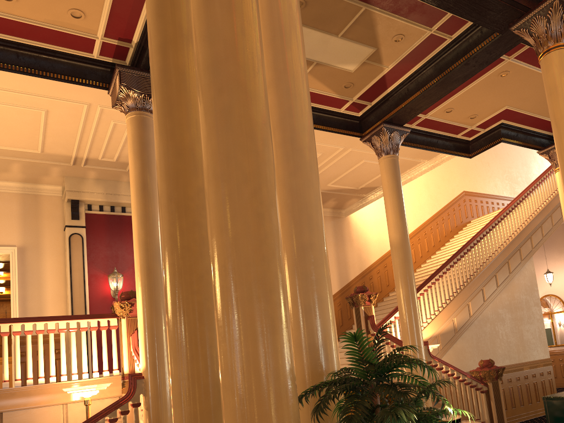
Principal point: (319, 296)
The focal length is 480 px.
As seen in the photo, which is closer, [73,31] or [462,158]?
[73,31]

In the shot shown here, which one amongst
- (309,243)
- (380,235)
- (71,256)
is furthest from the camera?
(380,235)

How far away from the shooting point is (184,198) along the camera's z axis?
290 centimetres

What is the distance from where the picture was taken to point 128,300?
6908 mm

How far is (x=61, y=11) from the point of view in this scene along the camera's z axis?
541cm

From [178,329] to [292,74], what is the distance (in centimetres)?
203

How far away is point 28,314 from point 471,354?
9.34m

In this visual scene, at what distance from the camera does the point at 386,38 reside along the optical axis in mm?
6552

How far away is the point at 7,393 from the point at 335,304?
8.77 metres

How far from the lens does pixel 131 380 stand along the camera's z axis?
5.66m

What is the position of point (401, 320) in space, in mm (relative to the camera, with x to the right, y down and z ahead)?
(1403, 409, 8151)

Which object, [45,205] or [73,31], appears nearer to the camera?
[73,31]

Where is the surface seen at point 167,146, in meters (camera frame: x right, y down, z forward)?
(-0.95, -0.93, 2.95)

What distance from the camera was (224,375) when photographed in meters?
2.13

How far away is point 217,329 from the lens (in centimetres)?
219

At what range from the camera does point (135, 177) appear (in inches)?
237

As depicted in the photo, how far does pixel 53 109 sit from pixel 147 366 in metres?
4.65

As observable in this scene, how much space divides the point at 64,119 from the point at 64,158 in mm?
1480

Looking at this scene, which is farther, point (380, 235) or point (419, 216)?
point (419, 216)

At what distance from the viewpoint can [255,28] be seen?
93.7 inches

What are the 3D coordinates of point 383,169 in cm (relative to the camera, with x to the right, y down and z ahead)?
(109, -225, 849)

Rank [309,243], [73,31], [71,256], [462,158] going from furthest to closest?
[462,158], [71,256], [73,31], [309,243]

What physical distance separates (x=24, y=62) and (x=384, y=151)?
17.9ft
